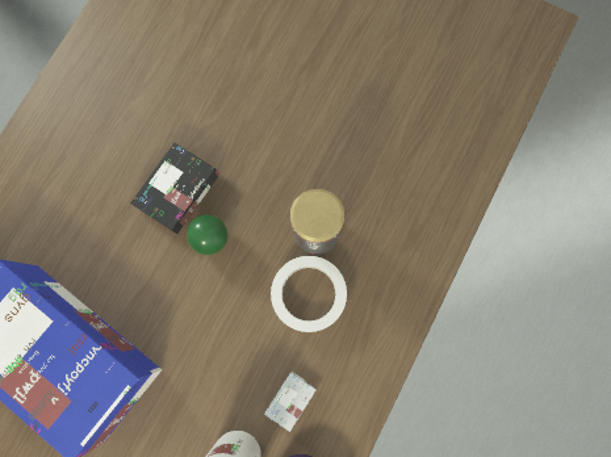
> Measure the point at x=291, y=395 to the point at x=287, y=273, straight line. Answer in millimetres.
166
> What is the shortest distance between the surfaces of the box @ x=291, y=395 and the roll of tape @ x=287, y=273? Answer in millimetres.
57
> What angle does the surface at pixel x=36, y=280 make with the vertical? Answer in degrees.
0
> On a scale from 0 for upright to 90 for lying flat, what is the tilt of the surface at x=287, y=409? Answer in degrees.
90
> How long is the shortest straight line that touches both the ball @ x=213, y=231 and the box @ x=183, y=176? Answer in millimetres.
18
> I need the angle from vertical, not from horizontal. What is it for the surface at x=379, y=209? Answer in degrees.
90
